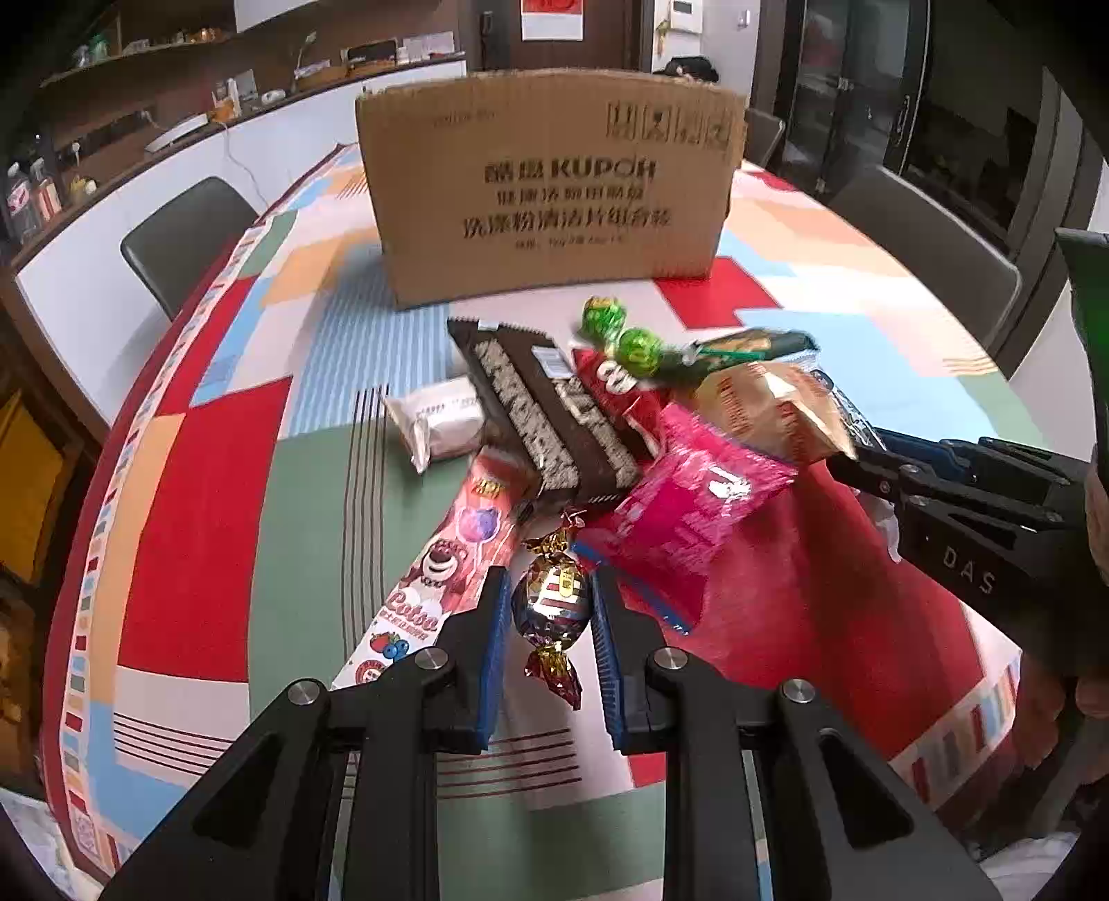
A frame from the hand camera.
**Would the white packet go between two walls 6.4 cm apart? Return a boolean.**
true

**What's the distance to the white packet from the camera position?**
17.1 cm

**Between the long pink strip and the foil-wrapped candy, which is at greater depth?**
the long pink strip

